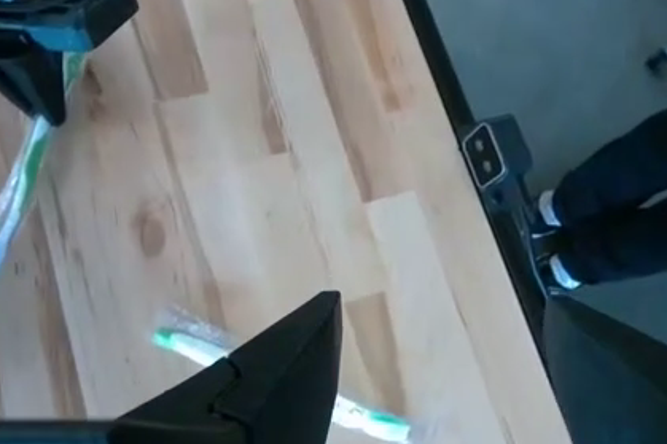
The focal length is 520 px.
[request] Is the toothbrush located at x=378, y=424 within a radius of 40cm around the gripper fingertips? Yes or no?
[reply] Yes.
